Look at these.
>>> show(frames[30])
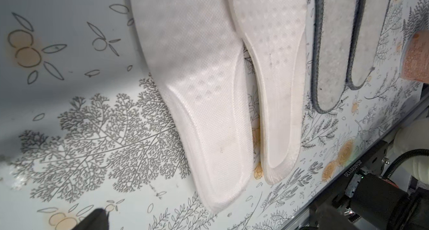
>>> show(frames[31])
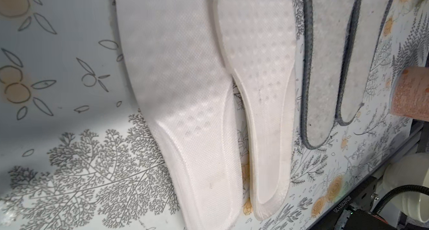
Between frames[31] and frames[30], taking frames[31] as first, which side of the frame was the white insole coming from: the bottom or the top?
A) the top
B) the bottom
B
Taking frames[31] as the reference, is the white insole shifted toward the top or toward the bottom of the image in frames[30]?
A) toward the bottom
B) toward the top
B
